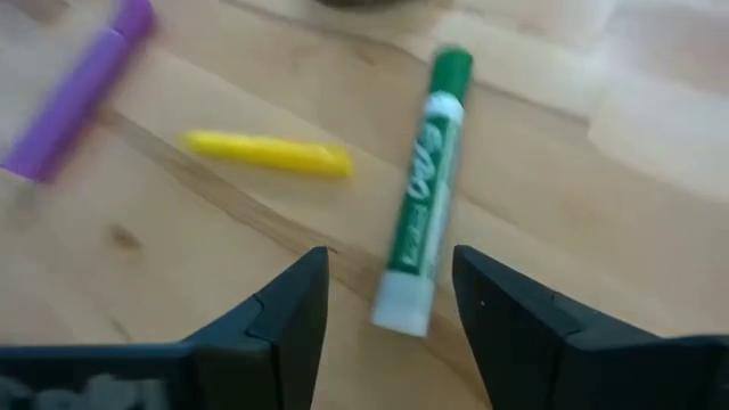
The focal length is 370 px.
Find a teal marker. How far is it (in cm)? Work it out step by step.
Position in the image: (403, 303)
Endpoints: (406, 185), (450, 194)
Size in pixels = √((450 - 406)² + (194 - 185)²) = 45 px
Physical size ≈ 1.6 cm
Distance from the camera = focal length · physical size / size in pixels = 370 · 1.6 / 45 = 13.2 cm
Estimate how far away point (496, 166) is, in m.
0.153
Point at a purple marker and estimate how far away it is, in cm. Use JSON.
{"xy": [31, 161], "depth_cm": 18.3}
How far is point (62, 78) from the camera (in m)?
0.222
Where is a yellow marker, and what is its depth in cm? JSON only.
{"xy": [302, 157], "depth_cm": 16.0}
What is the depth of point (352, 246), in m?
0.150
